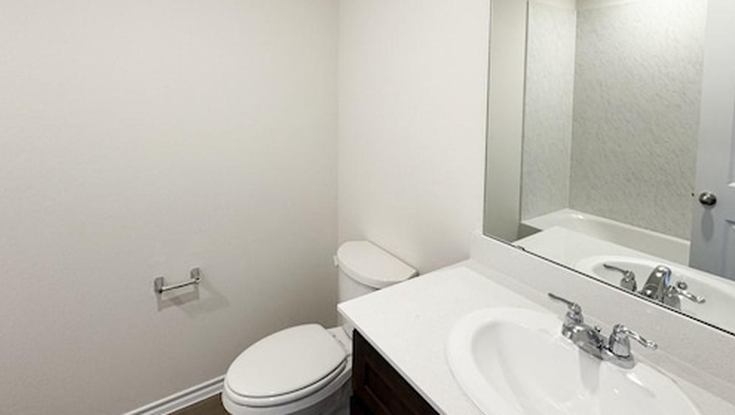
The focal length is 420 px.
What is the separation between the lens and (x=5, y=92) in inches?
54.2

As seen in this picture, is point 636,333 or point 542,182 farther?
point 542,182

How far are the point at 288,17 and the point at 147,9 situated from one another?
58cm

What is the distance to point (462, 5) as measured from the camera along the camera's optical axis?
4.51 ft

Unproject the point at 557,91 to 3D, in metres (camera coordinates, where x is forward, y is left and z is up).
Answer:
(1.20, -0.56, 0.34)

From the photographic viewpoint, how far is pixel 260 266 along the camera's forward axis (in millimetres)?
2031

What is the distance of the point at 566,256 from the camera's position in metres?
1.16

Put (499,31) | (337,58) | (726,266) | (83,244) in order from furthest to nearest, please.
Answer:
(337,58) > (83,244) > (499,31) > (726,266)

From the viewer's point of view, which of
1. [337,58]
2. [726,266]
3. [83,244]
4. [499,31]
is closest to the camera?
[726,266]

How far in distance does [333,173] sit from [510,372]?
1421 mm

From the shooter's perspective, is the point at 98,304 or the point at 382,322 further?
the point at 98,304

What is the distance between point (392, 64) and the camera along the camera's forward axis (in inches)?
67.8

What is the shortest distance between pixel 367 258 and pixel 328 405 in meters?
0.60

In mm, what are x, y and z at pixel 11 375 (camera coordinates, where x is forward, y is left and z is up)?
(1525, 1287, -606)

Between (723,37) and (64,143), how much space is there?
6.33 ft

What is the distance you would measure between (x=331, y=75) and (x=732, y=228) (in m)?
1.70

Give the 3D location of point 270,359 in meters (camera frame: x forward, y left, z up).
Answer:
(1.55, 0.36, -0.56)

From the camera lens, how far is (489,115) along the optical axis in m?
1.33

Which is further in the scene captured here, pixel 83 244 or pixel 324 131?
pixel 324 131

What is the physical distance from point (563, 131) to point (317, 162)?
124 centimetres

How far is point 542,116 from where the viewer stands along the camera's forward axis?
1.26 m

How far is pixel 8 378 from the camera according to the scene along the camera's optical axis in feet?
4.99

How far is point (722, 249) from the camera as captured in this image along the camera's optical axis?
0.88m
